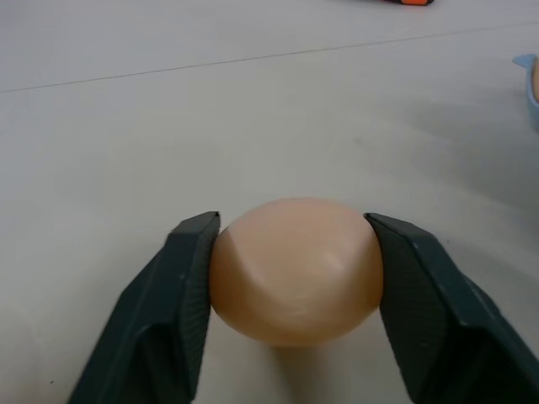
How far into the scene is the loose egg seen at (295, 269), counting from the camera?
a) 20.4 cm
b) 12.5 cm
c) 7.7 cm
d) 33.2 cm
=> c
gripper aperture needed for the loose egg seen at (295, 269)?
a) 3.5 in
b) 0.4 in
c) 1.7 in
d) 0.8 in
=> c
